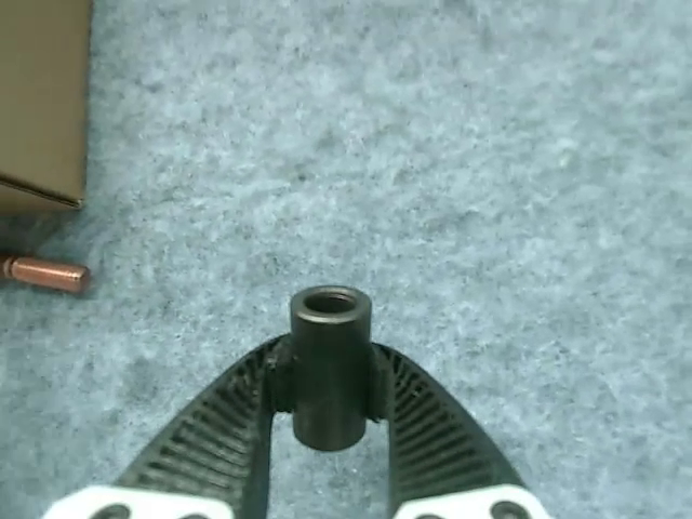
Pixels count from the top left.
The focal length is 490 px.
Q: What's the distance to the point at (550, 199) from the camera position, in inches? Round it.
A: 6
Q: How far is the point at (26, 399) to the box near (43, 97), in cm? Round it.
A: 11
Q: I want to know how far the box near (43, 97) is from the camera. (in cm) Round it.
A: 17
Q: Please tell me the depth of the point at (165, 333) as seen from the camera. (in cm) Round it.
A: 17
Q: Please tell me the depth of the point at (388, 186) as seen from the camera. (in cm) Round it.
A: 16
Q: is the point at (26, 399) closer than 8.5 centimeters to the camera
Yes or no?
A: no
